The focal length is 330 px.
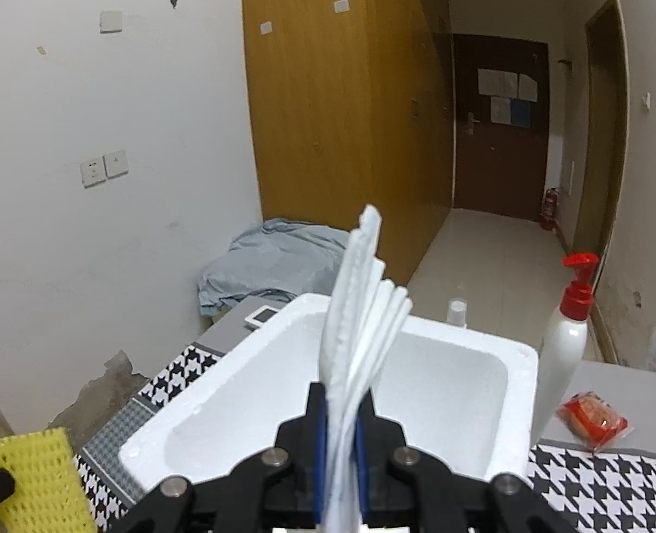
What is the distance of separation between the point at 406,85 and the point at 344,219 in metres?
0.840

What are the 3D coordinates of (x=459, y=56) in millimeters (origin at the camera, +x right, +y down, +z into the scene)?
(1373, -2326, 2843)

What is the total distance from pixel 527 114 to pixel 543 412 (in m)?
3.632

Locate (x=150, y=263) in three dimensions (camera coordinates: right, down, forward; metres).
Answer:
(-0.646, -0.027, 1.082)

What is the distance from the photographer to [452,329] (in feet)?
0.640

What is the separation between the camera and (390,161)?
145.7cm

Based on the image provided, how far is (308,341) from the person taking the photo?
0.231 metres

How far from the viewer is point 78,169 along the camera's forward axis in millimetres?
772

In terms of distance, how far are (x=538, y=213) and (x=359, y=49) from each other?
119.52 inches

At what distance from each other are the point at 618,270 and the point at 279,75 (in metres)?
1.937

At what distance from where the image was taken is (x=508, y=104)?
2.833 metres

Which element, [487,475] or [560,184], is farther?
[560,184]

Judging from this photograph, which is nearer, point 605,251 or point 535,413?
point 535,413

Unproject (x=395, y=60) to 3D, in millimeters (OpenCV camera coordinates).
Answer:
(309, -999, 1342)

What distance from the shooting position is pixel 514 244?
2.619 m

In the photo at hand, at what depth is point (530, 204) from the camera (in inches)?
124.19

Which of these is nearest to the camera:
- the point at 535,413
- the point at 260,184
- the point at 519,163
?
the point at 535,413

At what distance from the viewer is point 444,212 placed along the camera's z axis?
3.143 m

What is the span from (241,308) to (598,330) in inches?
74.74

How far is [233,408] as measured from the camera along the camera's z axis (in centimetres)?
17.5

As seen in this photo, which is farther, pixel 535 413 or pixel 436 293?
pixel 436 293

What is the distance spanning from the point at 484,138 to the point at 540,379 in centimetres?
359.5

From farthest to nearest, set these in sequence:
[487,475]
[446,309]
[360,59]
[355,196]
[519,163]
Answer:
[519,163] > [446,309] > [355,196] > [360,59] > [487,475]
